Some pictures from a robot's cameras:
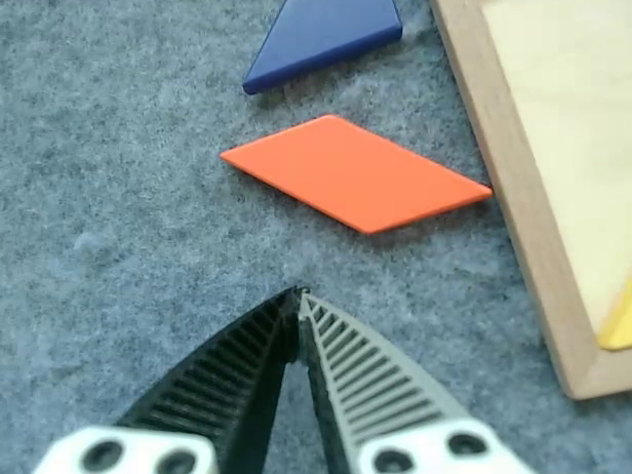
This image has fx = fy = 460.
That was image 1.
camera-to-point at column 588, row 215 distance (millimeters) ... 121
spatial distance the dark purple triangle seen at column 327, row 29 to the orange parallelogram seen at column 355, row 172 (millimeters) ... 40
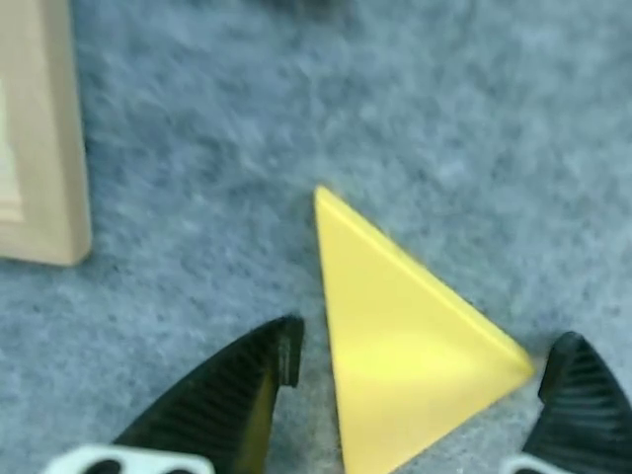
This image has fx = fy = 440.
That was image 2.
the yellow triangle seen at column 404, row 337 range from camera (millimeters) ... 106
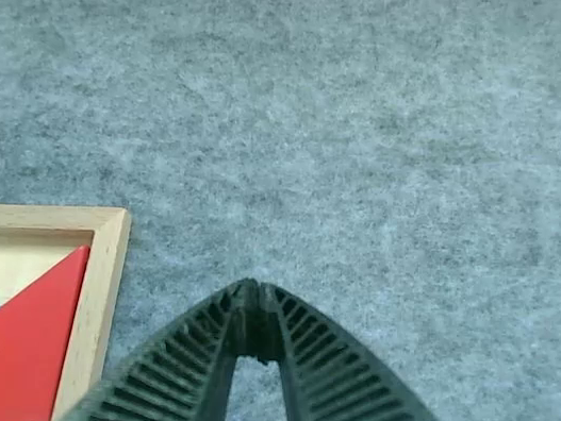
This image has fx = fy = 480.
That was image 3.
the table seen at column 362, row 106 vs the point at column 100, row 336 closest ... point at column 100, row 336
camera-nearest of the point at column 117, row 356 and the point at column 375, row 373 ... point at column 375, row 373
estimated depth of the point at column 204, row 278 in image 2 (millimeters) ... 110
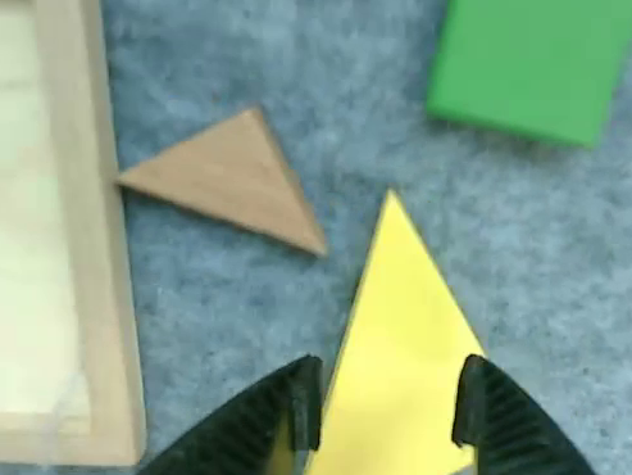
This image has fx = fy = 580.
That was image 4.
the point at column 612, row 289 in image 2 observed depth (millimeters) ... 106
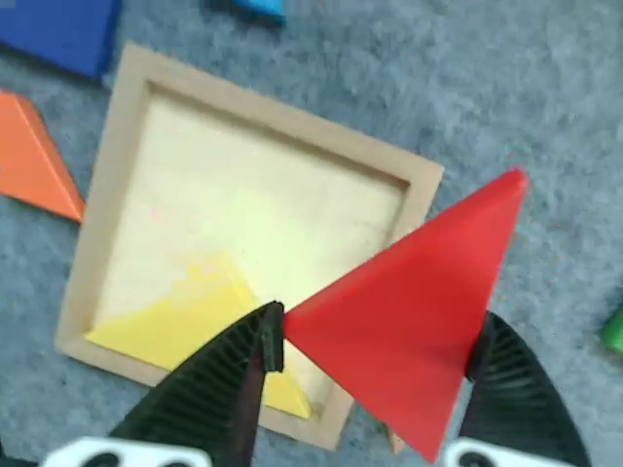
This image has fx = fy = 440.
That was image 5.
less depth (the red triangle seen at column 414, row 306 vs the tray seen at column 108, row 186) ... red triangle
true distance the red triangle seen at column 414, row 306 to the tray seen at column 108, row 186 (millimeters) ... 121
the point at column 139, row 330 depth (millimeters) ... 174
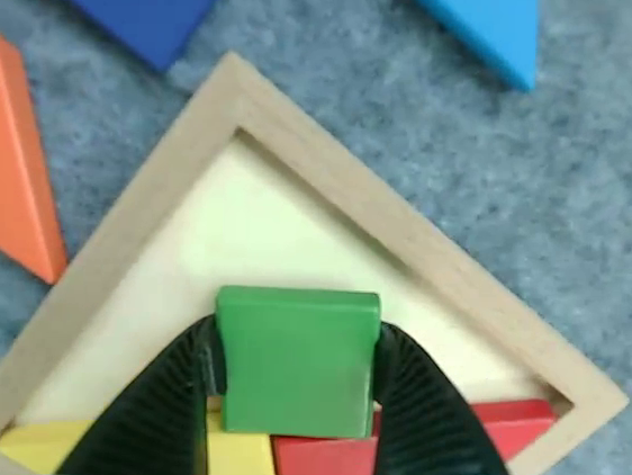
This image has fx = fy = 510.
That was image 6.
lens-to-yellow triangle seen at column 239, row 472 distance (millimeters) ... 127
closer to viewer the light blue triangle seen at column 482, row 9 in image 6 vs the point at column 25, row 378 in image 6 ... light blue triangle seen at column 482, row 9 in image 6
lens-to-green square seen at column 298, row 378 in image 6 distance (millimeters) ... 110
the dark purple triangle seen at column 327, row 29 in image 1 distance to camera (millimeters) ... 127
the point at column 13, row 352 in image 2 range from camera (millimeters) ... 124
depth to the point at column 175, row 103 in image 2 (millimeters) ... 92
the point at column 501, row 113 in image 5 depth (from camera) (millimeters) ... 163
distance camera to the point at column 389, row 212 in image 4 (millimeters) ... 131
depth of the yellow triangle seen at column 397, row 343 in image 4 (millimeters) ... 139
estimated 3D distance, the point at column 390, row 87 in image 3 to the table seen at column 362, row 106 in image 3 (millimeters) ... 16
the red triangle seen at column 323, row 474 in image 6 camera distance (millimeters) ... 126
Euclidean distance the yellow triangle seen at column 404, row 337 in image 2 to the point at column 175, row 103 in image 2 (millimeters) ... 73
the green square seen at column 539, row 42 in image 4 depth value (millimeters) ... 111
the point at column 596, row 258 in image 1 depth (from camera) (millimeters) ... 120
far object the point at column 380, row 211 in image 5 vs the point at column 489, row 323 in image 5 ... point at column 380, row 211 in image 5
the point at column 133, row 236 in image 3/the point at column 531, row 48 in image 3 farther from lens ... point at column 531, row 48 in image 3
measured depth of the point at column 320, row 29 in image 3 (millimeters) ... 222
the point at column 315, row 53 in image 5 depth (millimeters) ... 161
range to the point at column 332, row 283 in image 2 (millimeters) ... 101
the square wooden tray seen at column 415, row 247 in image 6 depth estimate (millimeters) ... 109
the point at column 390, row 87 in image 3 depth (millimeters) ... 206
